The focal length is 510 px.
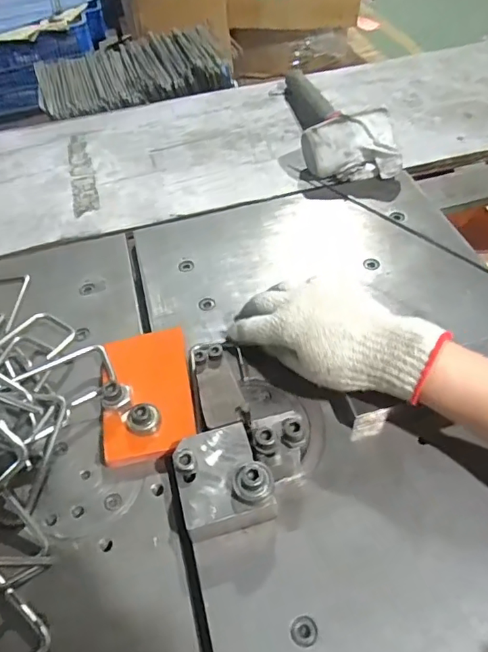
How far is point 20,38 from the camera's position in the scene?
2185mm

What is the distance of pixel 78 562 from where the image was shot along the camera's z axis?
1.204 ft

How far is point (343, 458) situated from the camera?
1.330 ft

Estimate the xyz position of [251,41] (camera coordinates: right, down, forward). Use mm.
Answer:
(34, -1288, 2297)

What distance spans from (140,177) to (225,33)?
176.2cm

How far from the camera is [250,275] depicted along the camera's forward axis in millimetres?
552

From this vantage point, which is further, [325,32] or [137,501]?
[325,32]

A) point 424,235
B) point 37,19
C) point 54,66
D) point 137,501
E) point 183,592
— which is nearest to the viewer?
point 183,592

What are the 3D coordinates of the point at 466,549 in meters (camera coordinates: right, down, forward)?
(0.157, 0.157, 0.356)

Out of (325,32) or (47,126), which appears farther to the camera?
(325,32)

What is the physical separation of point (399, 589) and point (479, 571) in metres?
0.056

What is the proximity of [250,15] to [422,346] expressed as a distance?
91.13 inches

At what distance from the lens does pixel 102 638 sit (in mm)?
335

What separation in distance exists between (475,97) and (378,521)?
2.231 feet

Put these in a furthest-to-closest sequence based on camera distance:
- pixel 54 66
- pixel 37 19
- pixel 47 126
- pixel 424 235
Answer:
pixel 37 19 > pixel 54 66 > pixel 47 126 > pixel 424 235

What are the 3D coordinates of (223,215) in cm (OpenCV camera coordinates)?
(-2.6, -13.7, 62.5)

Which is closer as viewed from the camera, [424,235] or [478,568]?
[478,568]

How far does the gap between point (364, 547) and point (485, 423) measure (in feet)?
0.406

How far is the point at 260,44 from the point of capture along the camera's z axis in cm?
229.6

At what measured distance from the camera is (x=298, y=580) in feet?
1.149

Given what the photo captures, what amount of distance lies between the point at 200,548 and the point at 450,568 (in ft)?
0.575

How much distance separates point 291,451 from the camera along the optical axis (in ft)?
1.242

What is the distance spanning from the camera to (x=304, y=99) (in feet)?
2.472
